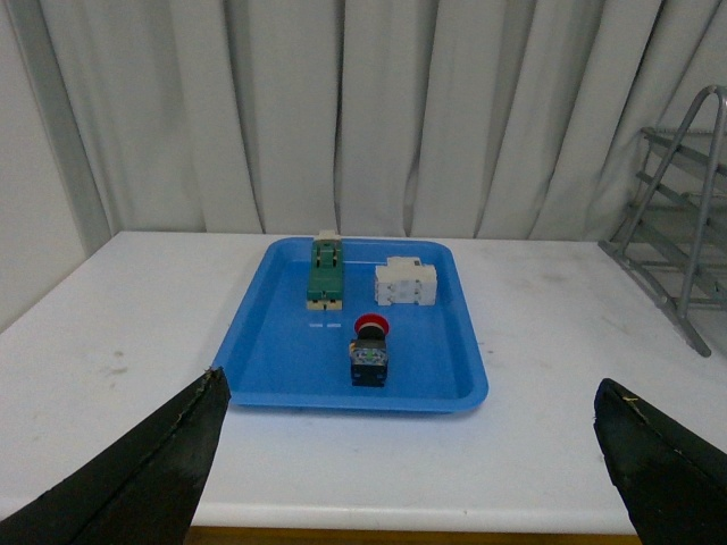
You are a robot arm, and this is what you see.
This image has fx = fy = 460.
> What is the fingertip distance to the blue tray at <466, 363>, in cm?
38.2
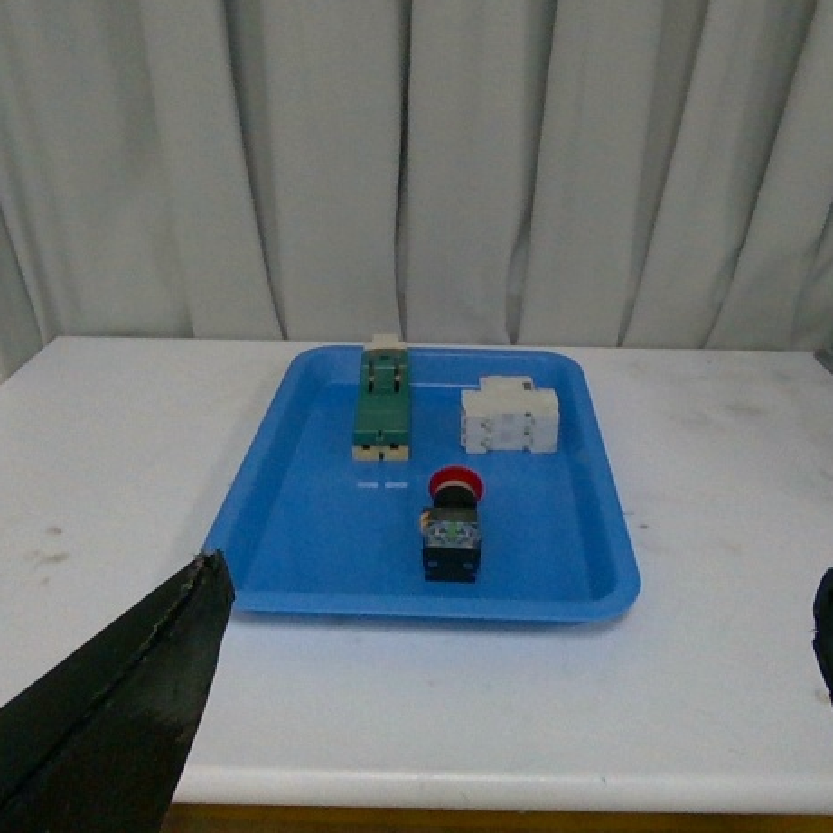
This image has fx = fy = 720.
> What is the fingertip distance to the button at <454, 524>, in cm?
35.9
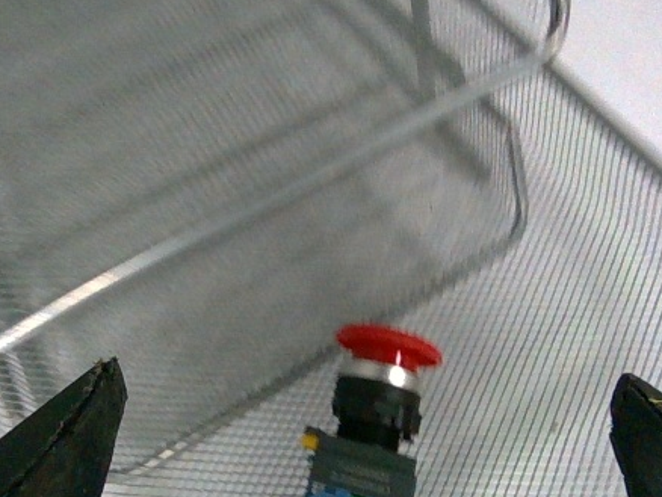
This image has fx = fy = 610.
> What is the fingertip distance to the button at <371, 476>, in cm?
11.9
